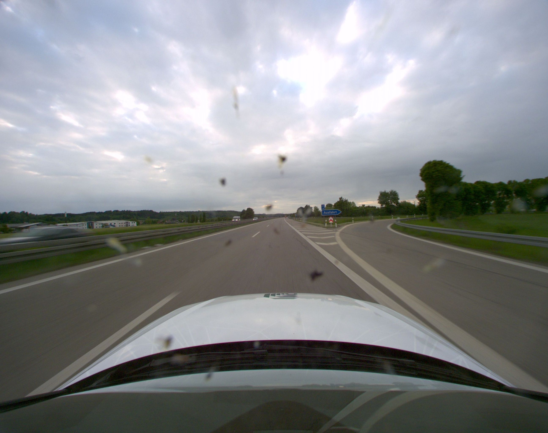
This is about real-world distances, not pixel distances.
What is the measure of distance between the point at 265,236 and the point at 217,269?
10.1 meters

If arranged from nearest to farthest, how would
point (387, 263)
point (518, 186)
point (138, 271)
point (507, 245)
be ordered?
point (138, 271)
point (387, 263)
point (507, 245)
point (518, 186)

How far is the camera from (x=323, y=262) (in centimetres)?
662

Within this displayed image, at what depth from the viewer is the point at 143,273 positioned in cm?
568

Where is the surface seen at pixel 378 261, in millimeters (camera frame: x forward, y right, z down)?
(6604, 3232, 1479)

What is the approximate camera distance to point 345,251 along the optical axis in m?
8.67

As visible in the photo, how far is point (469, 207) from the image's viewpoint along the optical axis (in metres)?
55.4

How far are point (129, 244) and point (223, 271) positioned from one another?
768cm

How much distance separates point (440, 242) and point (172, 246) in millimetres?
14682

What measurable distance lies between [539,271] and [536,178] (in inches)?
3663

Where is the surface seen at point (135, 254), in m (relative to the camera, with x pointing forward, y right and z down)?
(9.03, -6.26, 1.70)

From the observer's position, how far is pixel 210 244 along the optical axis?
11.8m

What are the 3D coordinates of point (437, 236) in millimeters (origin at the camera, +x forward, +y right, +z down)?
(12863, 10048, 1310)

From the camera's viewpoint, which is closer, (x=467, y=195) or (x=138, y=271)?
(x=138, y=271)

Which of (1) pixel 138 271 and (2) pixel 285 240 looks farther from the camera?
(2) pixel 285 240

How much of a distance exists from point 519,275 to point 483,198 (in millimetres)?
73876

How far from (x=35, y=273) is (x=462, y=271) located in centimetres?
1178

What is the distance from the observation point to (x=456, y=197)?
1689 inches

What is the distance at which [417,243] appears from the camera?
1073cm

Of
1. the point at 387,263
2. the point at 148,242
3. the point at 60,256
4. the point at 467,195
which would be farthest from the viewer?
the point at 467,195

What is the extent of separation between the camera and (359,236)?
14.5 m

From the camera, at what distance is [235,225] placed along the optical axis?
36655 mm

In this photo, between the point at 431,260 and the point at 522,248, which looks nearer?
the point at 431,260
